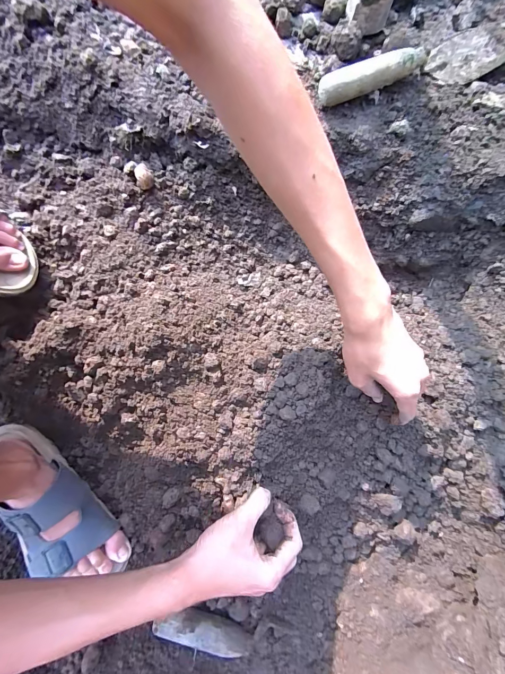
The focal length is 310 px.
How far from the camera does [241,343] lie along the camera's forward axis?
0.407 m

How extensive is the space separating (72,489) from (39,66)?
1.963 ft

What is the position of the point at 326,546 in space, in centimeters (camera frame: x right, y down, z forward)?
(10.7, 30.2, 44.3)

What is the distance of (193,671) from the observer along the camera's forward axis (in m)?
0.375

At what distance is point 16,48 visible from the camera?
431mm

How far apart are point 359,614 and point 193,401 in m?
0.361

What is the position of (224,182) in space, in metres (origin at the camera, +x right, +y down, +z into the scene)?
(-0.044, -0.239, 0.477)

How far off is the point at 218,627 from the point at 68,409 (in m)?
0.342

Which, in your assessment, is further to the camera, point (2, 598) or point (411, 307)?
point (411, 307)

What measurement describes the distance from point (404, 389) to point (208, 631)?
38.2 cm

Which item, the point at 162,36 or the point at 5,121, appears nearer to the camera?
the point at 162,36

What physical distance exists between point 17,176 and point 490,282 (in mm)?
750

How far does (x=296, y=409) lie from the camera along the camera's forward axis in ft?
1.147

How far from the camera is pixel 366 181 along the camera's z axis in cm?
44.3

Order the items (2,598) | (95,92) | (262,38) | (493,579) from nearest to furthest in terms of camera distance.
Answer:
(262,38)
(2,598)
(493,579)
(95,92)

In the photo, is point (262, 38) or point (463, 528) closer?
point (262, 38)

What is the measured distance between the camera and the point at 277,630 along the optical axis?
15.54 inches

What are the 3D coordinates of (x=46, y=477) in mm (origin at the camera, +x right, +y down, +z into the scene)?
(-271, 185, 405)

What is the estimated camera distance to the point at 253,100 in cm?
19.4

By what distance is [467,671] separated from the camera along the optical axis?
355 millimetres

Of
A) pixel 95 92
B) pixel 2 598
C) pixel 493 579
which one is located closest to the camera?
pixel 2 598

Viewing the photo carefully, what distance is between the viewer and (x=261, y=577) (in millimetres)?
303

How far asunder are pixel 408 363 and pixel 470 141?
0.332m
